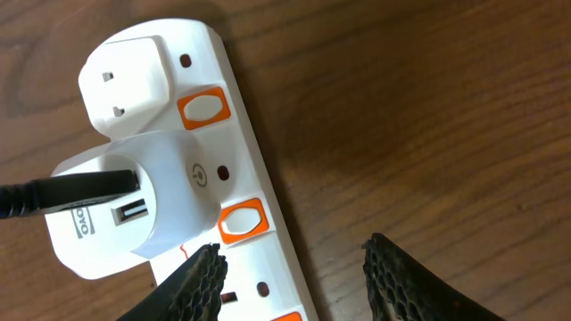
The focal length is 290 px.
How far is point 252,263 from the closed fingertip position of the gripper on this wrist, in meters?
0.039

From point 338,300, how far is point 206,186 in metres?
0.090

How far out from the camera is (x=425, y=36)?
133 millimetres

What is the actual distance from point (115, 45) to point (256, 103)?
0.072 meters

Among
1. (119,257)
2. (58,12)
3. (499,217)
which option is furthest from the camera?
(58,12)

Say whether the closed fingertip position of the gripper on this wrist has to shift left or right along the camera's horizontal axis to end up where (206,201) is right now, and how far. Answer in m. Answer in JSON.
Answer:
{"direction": "left", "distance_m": 0.028}

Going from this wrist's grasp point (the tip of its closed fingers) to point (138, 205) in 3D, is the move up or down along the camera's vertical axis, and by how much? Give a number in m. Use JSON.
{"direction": "up", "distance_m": 0.018}

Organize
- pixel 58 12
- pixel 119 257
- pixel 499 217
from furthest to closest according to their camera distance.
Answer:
pixel 58 12 → pixel 499 217 → pixel 119 257

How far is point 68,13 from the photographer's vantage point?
0.582 feet

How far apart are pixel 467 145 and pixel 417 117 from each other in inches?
0.99

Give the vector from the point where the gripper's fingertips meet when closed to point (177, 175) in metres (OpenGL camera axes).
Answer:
(-0.037, 0.029, -0.007)

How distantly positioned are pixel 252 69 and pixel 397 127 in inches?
3.11

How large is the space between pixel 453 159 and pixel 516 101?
35mm

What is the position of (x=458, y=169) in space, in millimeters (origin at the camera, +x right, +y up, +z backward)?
(80, -5, -131)

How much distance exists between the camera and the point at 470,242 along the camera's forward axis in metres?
0.131

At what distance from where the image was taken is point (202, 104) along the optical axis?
0.436 feet

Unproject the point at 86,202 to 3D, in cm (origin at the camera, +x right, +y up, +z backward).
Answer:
(-6.0, -1.4, -8.9)

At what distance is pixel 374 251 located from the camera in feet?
0.300

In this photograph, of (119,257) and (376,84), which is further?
(376,84)

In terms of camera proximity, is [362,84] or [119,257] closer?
[119,257]

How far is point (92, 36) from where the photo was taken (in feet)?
0.570

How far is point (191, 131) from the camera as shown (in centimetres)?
13.2

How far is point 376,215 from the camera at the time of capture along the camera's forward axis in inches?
5.50

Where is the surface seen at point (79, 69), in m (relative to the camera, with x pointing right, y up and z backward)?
(-0.125, 0.055, -0.177)

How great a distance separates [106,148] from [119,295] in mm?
116

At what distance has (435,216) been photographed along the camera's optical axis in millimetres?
134

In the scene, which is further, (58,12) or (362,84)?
(58,12)
